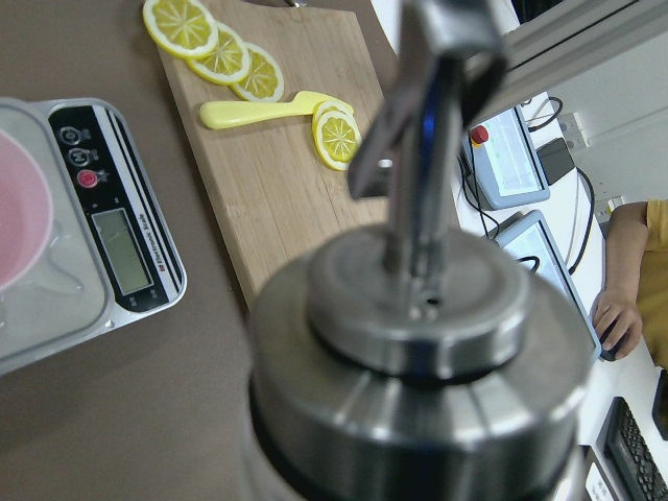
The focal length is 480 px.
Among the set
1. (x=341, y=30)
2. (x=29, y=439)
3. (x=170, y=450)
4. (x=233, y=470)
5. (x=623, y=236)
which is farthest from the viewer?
(x=623, y=236)

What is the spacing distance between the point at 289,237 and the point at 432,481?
12.12 inches

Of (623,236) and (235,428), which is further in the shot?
(623,236)

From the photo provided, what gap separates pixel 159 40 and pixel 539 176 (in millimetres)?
753

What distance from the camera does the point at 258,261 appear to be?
37.9cm

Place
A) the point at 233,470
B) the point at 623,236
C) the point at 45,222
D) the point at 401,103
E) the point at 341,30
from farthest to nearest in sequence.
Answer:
the point at 623,236, the point at 341,30, the point at 233,470, the point at 45,222, the point at 401,103

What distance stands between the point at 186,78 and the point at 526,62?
12.21 inches

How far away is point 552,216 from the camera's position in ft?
3.222

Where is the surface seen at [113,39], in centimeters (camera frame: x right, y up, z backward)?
(-16.7, 15.8, -36.3)

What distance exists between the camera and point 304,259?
151 millimetres

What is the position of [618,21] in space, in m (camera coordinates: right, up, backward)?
(0.235, 0.189, -0.398)

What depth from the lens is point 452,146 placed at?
0.112 metres

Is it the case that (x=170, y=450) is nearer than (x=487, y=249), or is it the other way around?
(x=487, y=249)

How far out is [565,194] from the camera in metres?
1.042

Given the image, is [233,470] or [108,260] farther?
[233,470]

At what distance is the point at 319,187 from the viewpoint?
0.439 metres

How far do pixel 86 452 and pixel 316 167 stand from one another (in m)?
0.282

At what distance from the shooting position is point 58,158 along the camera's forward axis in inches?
11.12

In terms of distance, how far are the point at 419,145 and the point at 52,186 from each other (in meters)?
0.247

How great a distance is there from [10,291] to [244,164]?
193 mm

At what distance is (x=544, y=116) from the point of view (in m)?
1.033

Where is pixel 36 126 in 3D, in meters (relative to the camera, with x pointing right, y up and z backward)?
(-0.173, 0.071, -0.279)

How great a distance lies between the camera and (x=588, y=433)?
84.8cm
